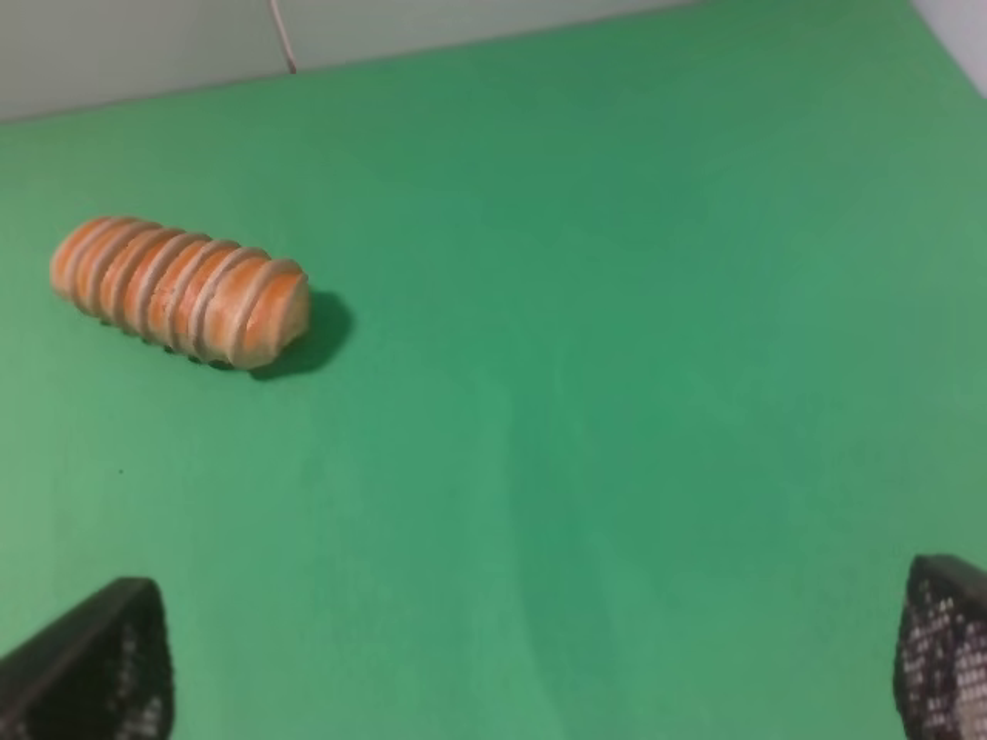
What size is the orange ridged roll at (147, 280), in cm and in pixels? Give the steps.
True size ≈ 13.7 cm
Endpoints: (56, 253), (308, 328)
Apparent size = √((308 − 56)² + (328 − 253)²) = 263 px
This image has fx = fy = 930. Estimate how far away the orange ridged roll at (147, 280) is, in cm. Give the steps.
Depth = focal length × true size / apparent size = 930 × 13.7 / 263 = 48.4 cm
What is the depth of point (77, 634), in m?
0.092
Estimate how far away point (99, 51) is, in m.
0.597
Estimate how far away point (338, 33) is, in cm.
60.7
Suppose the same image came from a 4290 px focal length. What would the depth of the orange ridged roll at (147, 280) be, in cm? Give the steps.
Depth = focal length × true size / apparent size = 4290 × 13.7 / 263 = 223.5 cm
